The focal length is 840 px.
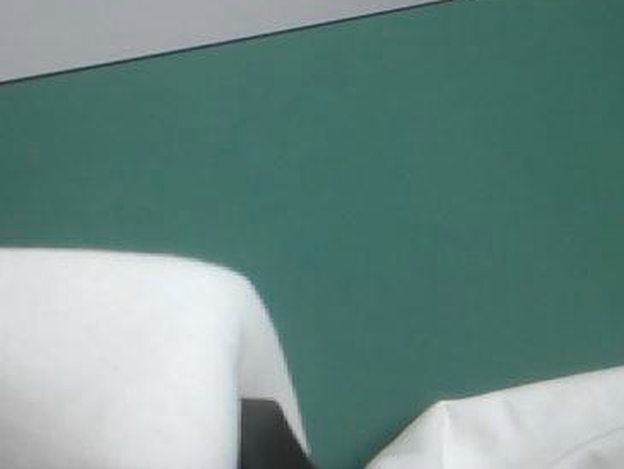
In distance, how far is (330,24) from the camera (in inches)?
19.16

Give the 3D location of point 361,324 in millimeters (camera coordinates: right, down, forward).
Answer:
(23, 42, 402)

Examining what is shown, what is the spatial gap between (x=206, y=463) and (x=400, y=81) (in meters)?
0.408

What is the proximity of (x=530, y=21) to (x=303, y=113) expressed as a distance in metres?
0.166

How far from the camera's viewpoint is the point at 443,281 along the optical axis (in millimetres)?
426

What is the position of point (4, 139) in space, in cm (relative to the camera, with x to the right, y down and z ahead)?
(-14.8, -4.6, 39.5)

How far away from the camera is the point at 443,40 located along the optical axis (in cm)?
50.3

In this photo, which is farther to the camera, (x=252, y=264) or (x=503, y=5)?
(x=503, y=5)

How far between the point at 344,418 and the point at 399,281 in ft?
0.253

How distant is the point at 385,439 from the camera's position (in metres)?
0.378

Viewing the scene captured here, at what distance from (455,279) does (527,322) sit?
0.129ft

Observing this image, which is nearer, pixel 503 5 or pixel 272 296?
pixel 272 296

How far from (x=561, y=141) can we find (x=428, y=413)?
18.9 cm

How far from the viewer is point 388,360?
397mm

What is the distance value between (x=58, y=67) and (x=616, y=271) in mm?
304

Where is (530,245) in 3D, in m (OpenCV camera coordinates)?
(0.111, 0.006, 0.451)

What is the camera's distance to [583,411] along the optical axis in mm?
398

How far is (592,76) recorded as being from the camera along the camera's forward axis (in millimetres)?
520

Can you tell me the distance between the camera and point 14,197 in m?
0.383

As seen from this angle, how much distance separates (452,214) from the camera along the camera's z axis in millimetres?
447

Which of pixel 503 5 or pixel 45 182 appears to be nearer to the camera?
pixel 45 182
